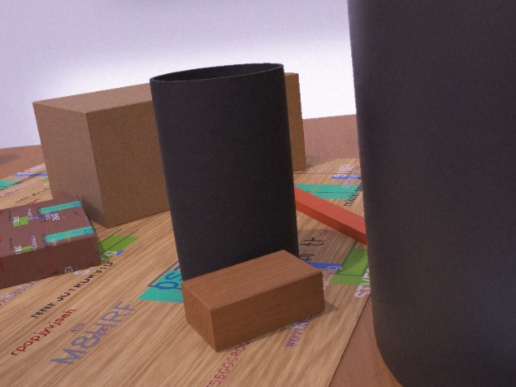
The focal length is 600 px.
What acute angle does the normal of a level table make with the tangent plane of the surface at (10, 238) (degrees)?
90°
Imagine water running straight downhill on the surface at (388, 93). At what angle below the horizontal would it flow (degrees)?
89°
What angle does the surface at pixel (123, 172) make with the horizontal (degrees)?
90°
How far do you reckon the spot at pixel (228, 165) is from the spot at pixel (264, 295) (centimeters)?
6 cm
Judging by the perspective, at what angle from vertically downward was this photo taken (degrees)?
73°
